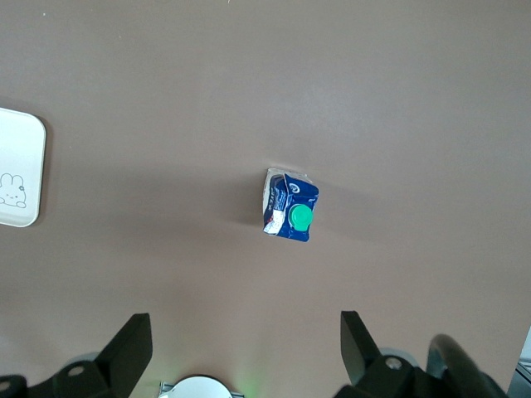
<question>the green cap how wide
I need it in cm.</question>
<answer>3.2 cm</answer>
